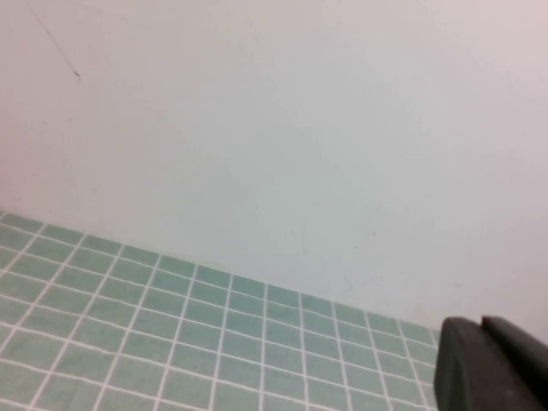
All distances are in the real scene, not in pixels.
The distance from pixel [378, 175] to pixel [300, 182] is 92 millimetres.
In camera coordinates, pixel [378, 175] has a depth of 612 millimetres.
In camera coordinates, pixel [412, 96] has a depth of 568 millimetres.
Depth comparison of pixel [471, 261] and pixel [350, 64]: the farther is pixel [471, 261].
